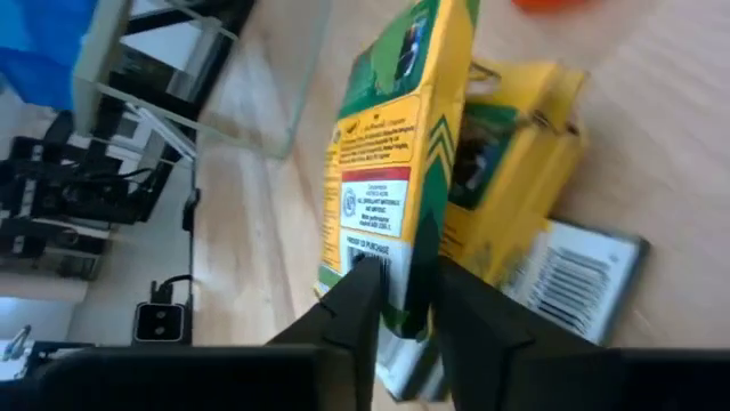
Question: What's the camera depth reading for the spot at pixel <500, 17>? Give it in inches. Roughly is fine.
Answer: 6

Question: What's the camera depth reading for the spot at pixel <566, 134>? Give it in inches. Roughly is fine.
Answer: 5

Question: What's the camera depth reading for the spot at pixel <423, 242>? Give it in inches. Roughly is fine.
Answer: 4

